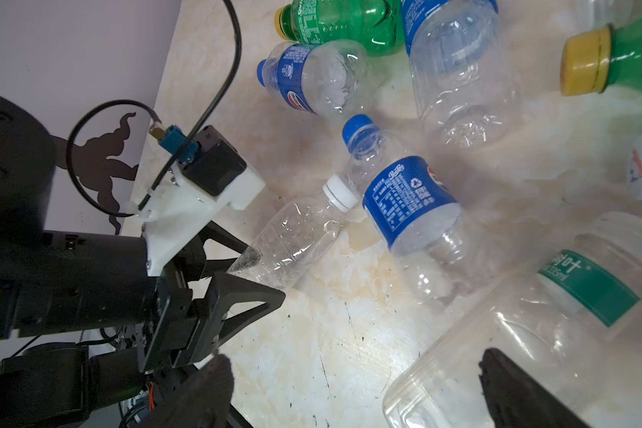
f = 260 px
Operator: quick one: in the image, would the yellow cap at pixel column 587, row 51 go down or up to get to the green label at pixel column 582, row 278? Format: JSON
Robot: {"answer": "down"}
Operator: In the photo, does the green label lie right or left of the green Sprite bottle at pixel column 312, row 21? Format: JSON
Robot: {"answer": "right"}
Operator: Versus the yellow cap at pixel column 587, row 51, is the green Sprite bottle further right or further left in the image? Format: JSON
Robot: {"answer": "left"}
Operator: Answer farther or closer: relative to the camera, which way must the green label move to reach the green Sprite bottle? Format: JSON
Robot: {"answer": "farther"}
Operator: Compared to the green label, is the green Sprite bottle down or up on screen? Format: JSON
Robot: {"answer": "up"}
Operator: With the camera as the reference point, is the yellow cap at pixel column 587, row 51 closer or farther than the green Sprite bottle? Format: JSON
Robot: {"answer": "closer"}
